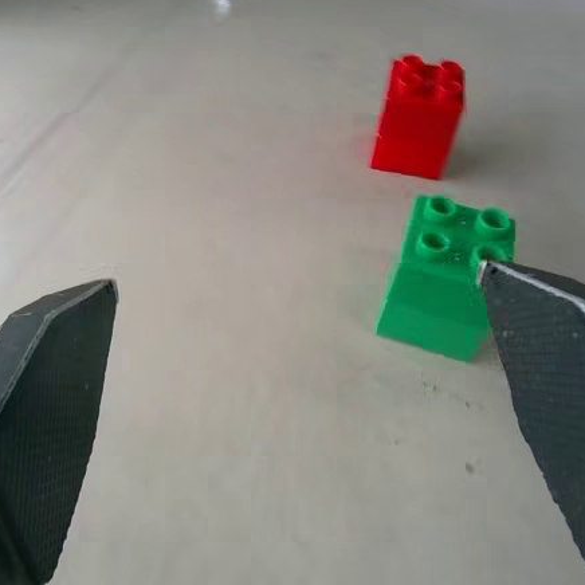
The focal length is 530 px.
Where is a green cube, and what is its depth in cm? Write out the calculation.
Pixel: (434, 310)
Endpoints: (426, 349), (470, 209)
Size in the image = sqrt((470 - 426)^2 + (349 - 209)^2) = 147 px
Real size ≈ 4.4 cm
Distance = focal length * real size / size in the image = 530 * 4.4 / 147 = 15.9 cm
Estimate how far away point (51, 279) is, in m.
0.173
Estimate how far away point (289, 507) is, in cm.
12.7
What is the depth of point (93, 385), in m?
0.087
